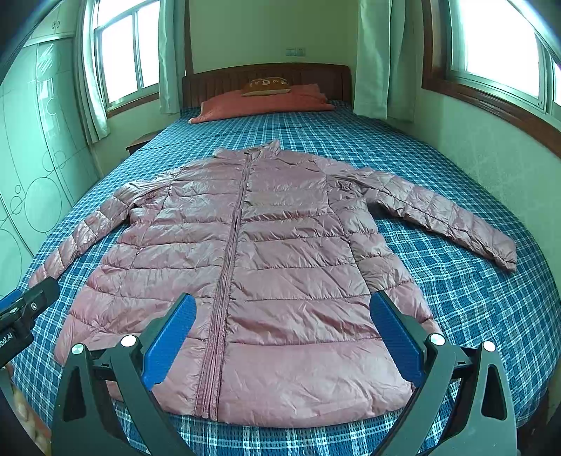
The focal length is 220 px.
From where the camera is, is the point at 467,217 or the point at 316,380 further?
the point at 467,217

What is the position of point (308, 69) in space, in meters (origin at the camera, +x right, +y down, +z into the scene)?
(0.210, -1.400, 1.448)

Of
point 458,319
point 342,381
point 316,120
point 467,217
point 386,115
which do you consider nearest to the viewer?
point 342,381

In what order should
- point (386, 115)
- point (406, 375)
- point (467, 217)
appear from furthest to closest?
1. point (386, 115)
2. point (467, 217)
3. point (406, 375)

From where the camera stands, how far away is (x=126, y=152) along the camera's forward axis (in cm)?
174.8

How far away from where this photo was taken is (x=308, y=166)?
18.36 inches

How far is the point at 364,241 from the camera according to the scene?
0.876 feet

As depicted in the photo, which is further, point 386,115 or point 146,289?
point 386,115

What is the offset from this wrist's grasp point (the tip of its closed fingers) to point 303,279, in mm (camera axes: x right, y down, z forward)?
(20, 12, 99)

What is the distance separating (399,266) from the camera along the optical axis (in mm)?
232

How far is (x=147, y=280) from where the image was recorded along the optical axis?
0.768 ft

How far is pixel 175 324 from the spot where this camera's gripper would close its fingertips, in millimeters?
68

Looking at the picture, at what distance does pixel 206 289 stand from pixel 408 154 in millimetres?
802

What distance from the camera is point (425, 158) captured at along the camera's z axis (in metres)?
0.66

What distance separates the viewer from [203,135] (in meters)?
0.91

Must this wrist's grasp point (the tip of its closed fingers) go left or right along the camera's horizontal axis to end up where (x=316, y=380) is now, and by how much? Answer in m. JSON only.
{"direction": "right", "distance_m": 0.026}

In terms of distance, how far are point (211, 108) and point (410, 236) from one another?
63.30 inches

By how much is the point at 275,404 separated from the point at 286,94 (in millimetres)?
1592

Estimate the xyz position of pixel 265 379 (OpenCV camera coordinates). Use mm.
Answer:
(-15, 121, 151)

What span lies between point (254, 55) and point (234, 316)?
202.9 cm

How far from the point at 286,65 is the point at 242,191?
1.70 m

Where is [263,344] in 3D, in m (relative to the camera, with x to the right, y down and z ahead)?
(-0.019, 0.099, 0.178)

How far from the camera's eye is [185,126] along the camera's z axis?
1.18 meters

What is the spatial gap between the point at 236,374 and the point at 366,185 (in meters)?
0.36

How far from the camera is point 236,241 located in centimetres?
28.0

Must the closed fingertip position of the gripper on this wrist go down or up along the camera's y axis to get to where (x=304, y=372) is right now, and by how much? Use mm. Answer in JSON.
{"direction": "down", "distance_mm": 80}
